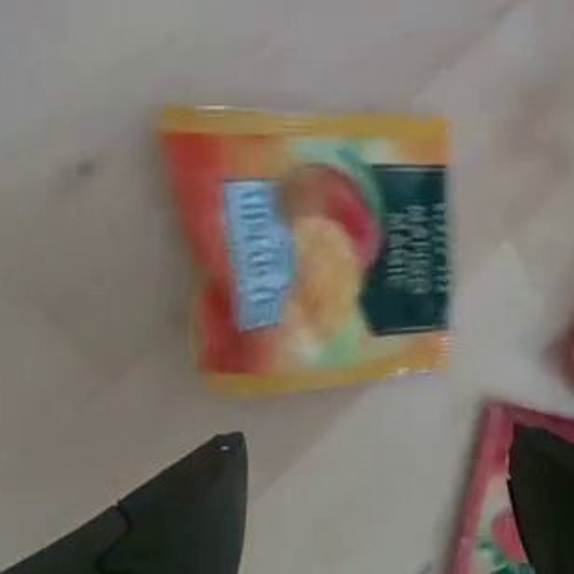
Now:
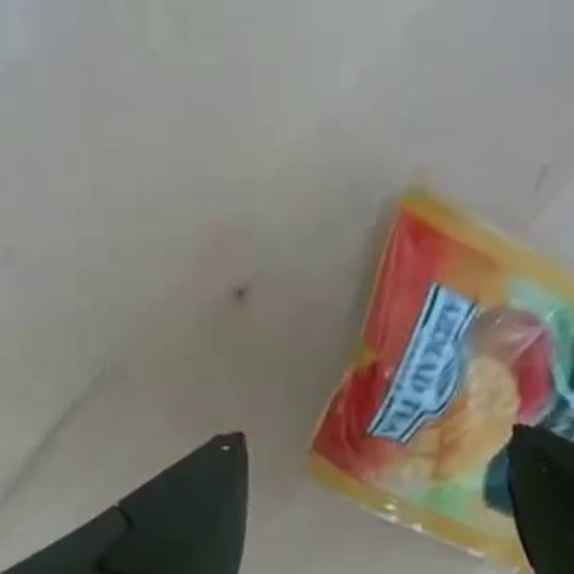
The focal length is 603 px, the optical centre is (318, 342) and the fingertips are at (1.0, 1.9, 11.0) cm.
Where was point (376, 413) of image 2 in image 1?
[239, 312]
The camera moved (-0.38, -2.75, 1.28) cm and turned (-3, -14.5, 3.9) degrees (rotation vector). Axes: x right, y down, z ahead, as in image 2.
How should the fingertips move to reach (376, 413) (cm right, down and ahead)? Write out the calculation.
In image 1: (239, 312)
Lens distortion: small
With the camera's turn undone = (239, 312) rotated by (3, 14.5, -3.9) degrees = (389, 280)
Disparity in y = 280 - 413 = -133 px
Pixels from centre = 280 - 342 = -62 px
Depth = (focal length * move down - pixels from centre * move ahead) / disparity = (603 * (-2.75) - (-62) * 1.28) / (-133) = (-1658.25 - (-79.36)) / (-133) = -1578.89 / (-133) = 11.9 cm
Right of the camera = (x - centre x) * depth / focal length = (376 - 318) * 11.9 / 603 = 1.1 cm
Down from the camera = (y - centre y) * depth / focal length = (413 - 342) * 11.9 / 603 = 1.4 cm
From the fingertips = (right, down, depth) - fingertips = (1.1, 1.4, 11.9) - (1.0, 1.9, 11.0) = (0.1, -0.5, 0.9) cm
If I closed now, would that point be between the fingertips? maybe
